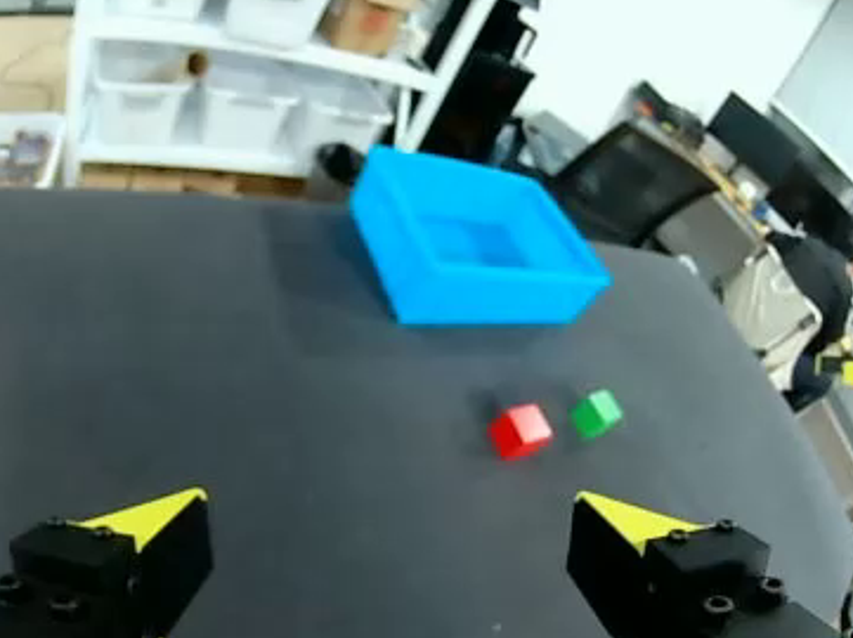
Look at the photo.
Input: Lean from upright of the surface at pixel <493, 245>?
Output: approximately 87°
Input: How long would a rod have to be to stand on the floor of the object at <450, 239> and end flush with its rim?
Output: approximately 0.068 metres
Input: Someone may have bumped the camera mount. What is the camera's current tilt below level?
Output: approximately 39°
